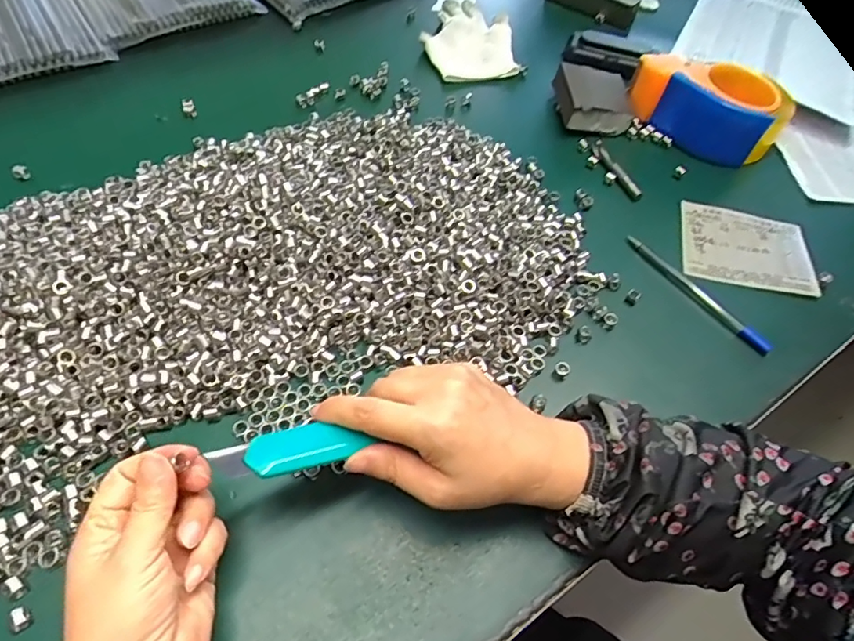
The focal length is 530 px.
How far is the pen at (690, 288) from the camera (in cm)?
42.7
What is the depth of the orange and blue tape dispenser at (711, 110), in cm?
50.4
